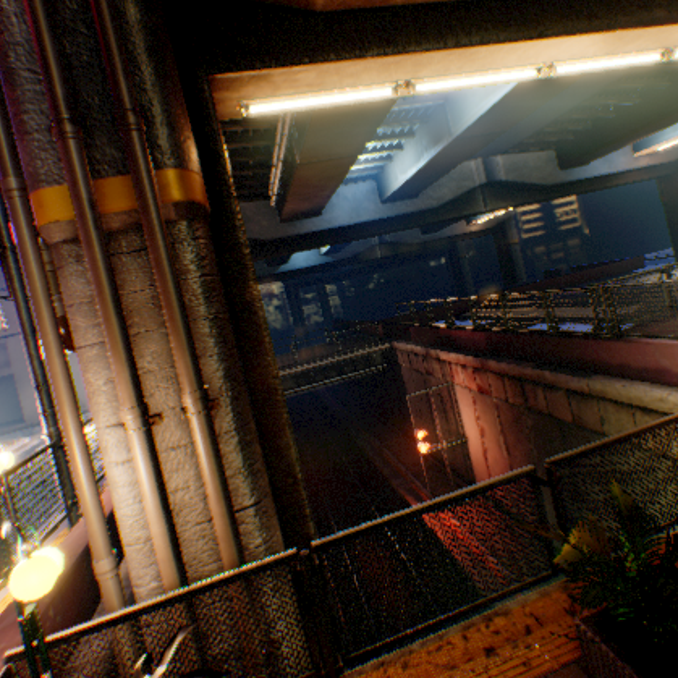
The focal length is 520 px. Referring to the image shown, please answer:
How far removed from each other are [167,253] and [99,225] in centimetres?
63

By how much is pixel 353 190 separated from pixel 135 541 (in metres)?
23.9

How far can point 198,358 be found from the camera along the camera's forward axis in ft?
16.8

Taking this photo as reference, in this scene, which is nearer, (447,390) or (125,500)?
(125,500)

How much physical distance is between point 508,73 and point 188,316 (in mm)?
6282

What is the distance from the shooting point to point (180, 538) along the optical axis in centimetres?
548

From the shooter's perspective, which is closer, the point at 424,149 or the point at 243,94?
the point at 243,94

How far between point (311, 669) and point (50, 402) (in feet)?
20.3

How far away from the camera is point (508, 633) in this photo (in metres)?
4.82

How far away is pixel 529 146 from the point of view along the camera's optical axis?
28397 millimetres

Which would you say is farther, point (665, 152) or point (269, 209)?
point (665, 152)

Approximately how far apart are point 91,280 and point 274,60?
11.0 ft

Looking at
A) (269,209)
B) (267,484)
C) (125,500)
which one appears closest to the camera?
(125,500)

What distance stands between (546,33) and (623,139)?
2118cm

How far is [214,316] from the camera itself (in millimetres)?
5457

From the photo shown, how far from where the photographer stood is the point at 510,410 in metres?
17.0

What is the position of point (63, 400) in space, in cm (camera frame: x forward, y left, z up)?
(565, 275, -58)

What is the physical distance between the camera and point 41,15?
4.68m

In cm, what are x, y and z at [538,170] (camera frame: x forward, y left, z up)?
(2862, -1172, 994)

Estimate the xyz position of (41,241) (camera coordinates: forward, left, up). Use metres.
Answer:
(5.79, 3.14, 1.07)

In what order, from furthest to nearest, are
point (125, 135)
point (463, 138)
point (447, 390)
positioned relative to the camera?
point (447, 390)
point (463, 138)
point (125, 135)

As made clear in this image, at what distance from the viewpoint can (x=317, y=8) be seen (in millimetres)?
6069

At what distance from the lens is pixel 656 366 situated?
33.0 feet
